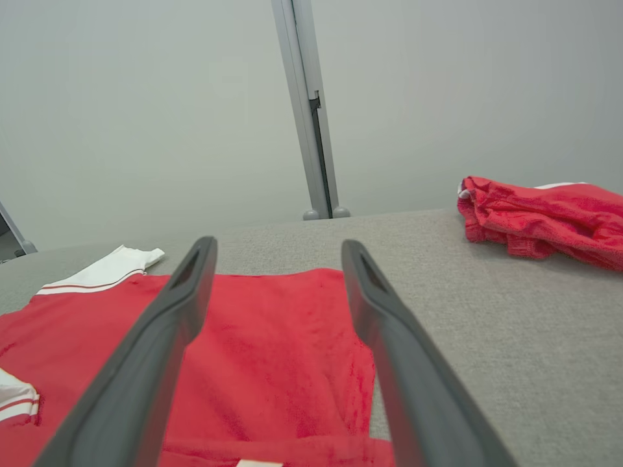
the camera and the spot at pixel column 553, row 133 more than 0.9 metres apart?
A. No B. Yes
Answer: A. No
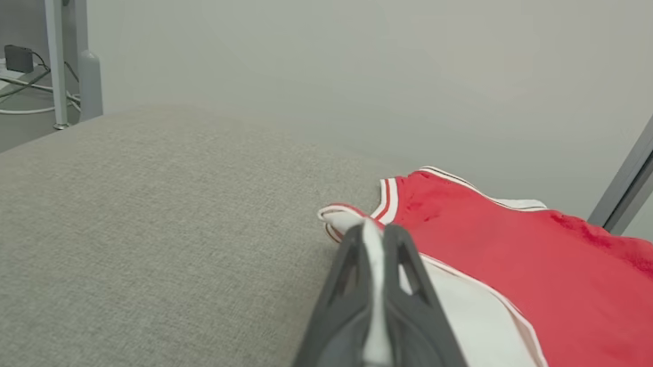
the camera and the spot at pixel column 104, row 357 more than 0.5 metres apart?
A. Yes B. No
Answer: B. No
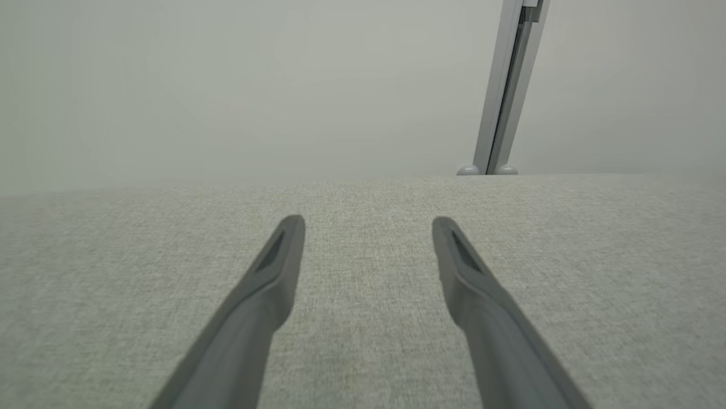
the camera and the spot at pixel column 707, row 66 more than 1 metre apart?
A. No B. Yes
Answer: A. No
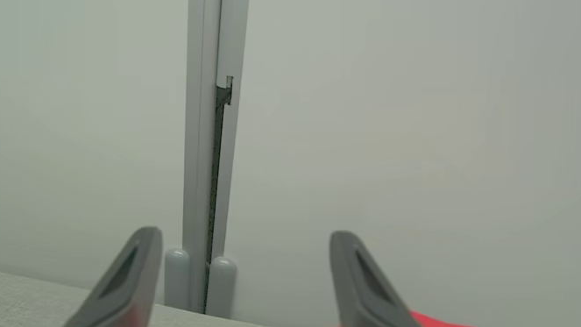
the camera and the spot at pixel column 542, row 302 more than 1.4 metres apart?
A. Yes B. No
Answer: B. No
